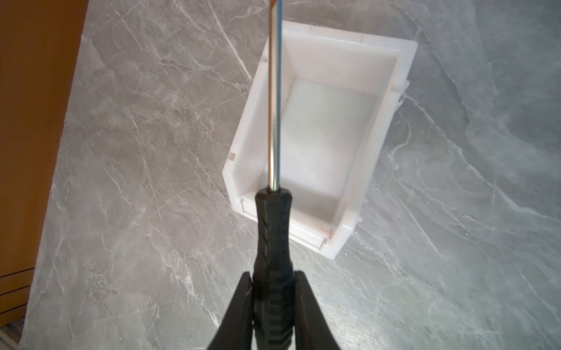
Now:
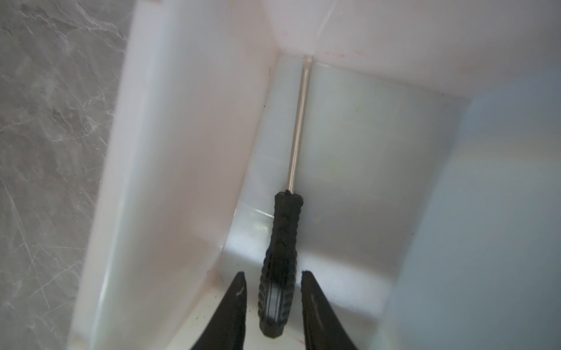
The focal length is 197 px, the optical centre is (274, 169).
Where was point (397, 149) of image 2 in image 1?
[349, 114]
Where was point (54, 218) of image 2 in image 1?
[170, 168]
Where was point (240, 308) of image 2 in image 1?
on the gripper
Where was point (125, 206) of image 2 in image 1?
[252, 115]
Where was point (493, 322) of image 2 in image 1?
[399, 191]
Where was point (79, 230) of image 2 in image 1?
[184, 173]
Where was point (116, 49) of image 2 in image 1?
[212, 78]
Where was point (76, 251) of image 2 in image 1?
[181, 185]
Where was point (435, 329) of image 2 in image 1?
[373, 199]
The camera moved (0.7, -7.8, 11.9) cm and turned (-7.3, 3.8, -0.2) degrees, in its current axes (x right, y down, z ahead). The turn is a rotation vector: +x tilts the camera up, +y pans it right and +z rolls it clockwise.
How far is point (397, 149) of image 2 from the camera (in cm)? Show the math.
Match in image 1: (349, 114)
Lens distortion: small
Corrected for the turn = (349, 114) rotated by (7.3, -3.8, 0.2) degrees = (338, 88)
Parallax in y = 88 - 149 = -61 px
Pixels from centre = 88 - 169 = -81 px
Depth = (focal length * move down - pixels from centre * move ahead) / parallax = (197 * (-7.8) - (-81) * 11.9) / (-61) = (-1536.6 - (-963.9)) / (-61) = -572.7 / (-61) = 9.4 cm
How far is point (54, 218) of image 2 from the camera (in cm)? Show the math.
Match in image 1: (170, 168)
Lens distortion: small
Corrected for the turn = (170, 168) rotated by (7.3, -3.8, 0.2) degrees = (152, 142)
Parallax in x = 152 - 54 = 98 px
Pixels from centre = 152 - 274 = -122 px
Depth = (focal length * move right - pixels from centre * move ahead) / parallax = (197 * 0.7 - (-122) * 11.9) / 98 = (137.9 - (-1451.8)) / 98 = 1589.7 / 98 = 16.2 cm
